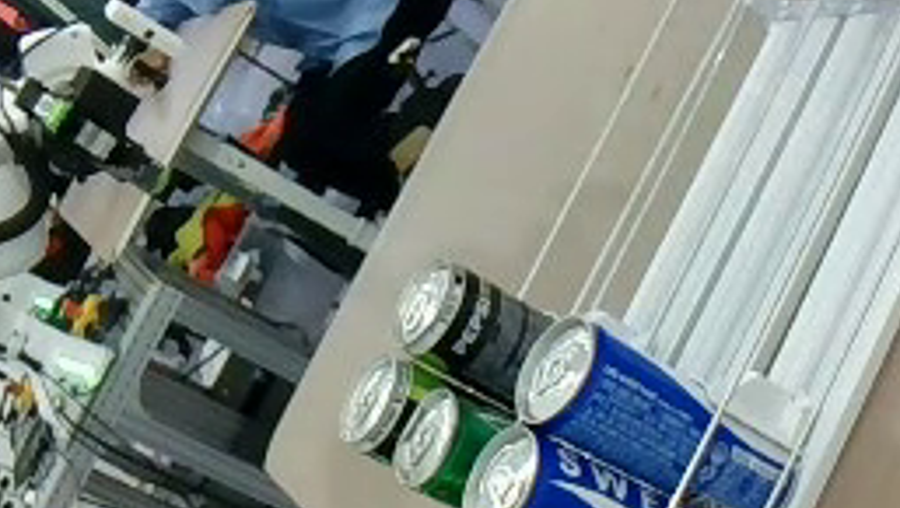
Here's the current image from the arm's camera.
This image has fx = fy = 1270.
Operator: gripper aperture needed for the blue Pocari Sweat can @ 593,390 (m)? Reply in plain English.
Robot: The width of the blue Pocari Sweat can @ 593,390 is 0.046 meters.
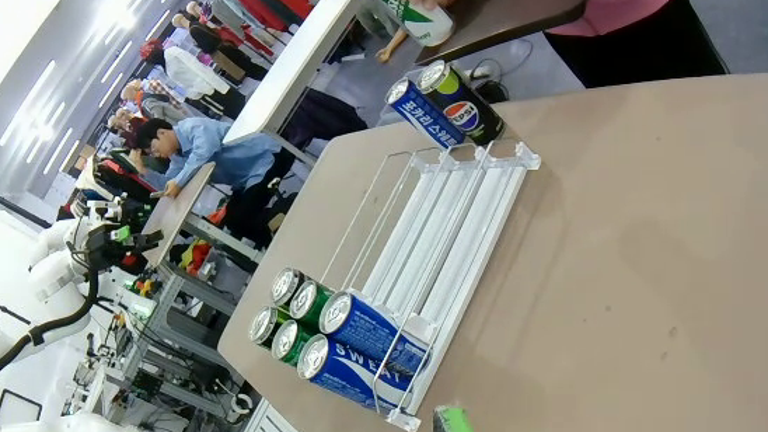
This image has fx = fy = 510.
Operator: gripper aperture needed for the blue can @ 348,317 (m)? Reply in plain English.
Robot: The width of the blue can @ 348,317 is 0.048 meters.
